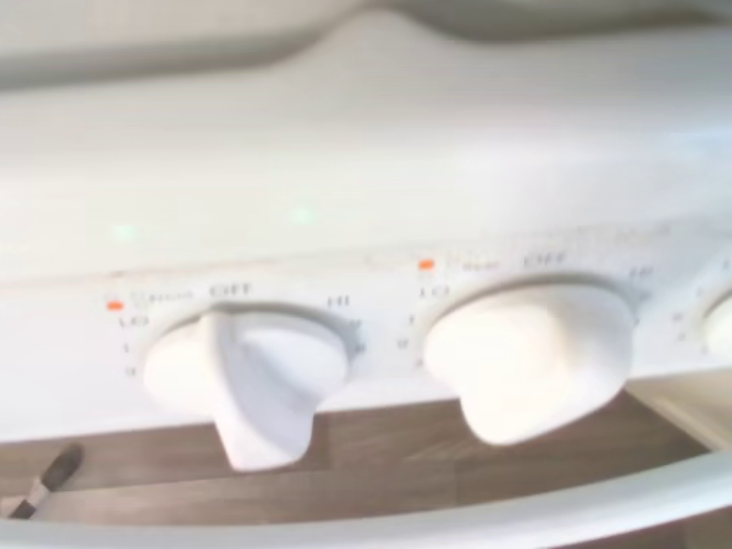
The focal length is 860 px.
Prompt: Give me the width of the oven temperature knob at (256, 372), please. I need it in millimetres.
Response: About 30mm

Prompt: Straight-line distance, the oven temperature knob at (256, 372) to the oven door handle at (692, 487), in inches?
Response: About 7.2in

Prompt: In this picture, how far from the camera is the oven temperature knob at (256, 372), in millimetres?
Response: About 198mm

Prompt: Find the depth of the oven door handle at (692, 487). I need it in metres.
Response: About 0.294m

